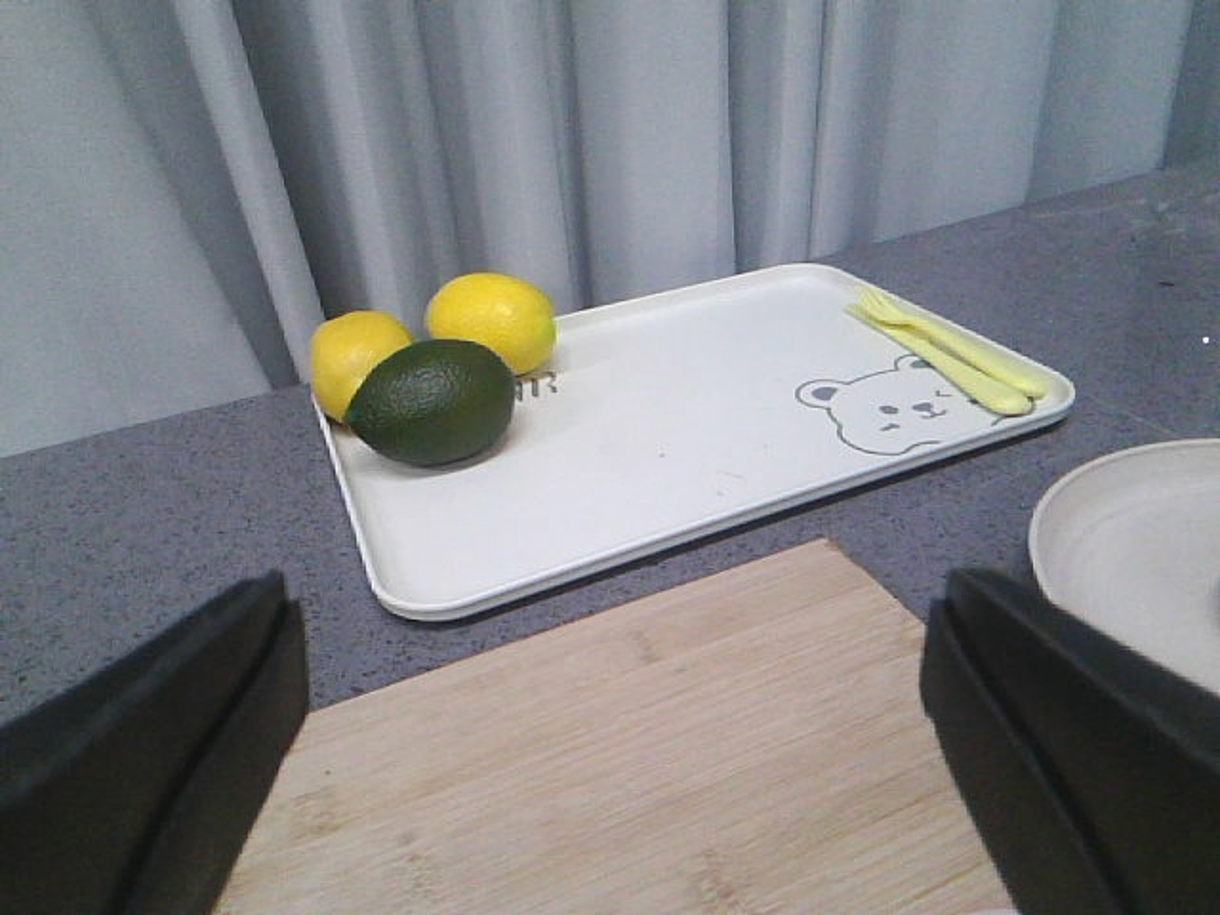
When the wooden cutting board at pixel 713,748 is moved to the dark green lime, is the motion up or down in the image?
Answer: Up
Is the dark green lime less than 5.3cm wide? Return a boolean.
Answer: False
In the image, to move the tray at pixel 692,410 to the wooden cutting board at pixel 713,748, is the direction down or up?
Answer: Down
